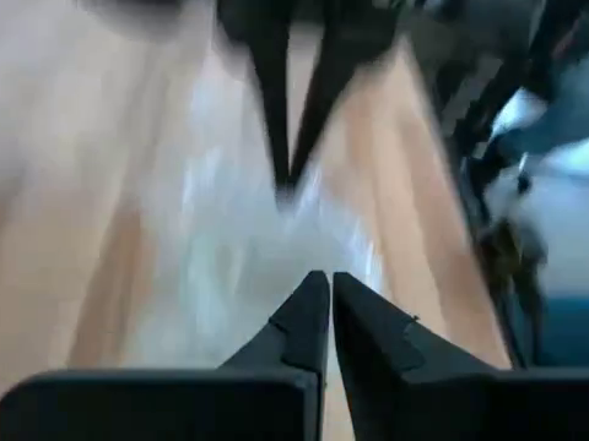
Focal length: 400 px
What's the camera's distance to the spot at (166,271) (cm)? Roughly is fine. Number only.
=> 29
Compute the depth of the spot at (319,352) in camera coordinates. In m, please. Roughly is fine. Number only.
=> 0.06
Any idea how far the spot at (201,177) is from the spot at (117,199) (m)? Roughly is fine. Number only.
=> 0.07
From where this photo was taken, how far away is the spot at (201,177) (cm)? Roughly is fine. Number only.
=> 34
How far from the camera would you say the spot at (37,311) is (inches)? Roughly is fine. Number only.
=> 10
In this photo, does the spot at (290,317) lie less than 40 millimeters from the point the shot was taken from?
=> Nope
